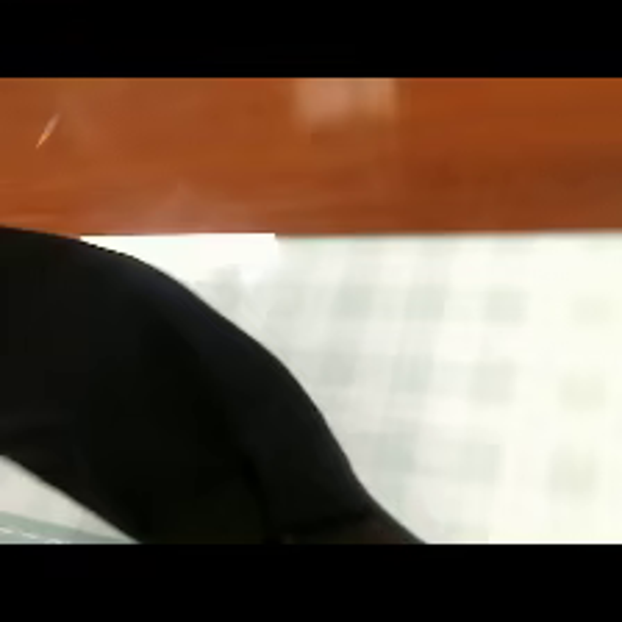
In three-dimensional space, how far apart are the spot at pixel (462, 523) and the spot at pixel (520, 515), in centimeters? 5.0
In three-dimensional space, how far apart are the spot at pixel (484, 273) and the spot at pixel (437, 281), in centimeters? 4.5
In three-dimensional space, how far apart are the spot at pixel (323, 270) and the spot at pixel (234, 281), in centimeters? 10.4
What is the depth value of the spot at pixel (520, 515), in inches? 21.8
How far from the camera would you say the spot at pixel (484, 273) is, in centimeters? 62.1
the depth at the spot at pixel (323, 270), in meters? 0.683
